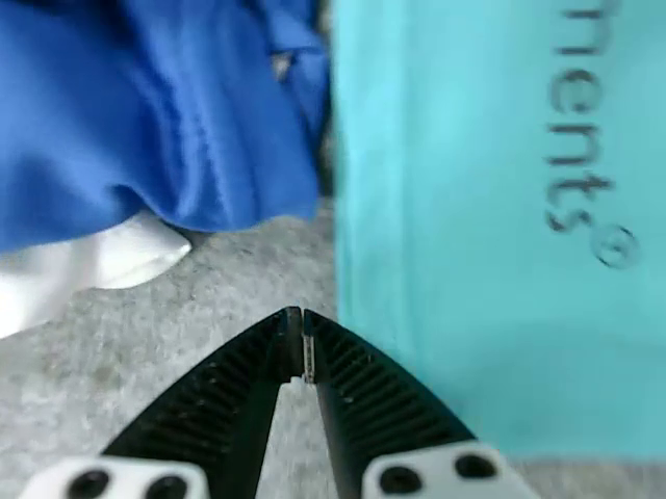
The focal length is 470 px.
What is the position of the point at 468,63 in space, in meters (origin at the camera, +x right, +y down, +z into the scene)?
(0.039, -0.048, 0.126)

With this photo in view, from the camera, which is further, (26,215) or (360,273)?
(360,273)

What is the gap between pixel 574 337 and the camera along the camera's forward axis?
0.128m

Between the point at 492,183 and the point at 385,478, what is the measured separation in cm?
8.6

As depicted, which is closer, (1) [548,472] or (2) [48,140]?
(2) [48,140]

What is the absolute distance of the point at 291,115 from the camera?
0.111m

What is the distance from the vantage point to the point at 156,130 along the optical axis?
0.100 metres

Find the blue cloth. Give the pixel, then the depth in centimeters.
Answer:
(146,114), 10.0 centimeters

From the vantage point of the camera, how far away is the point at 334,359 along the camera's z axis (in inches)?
4.20

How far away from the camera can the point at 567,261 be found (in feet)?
0.421

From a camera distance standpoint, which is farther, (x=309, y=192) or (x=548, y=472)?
(x=548, y=472)

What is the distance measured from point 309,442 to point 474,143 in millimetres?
103

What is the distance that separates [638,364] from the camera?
126 mm

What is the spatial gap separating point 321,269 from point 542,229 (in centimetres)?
6.3

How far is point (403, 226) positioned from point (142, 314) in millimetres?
82

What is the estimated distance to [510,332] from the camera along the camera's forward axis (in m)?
0.130

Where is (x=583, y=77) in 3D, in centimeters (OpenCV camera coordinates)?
(7.0, -4.4, 12.7)

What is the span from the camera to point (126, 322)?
14.5 centimetres
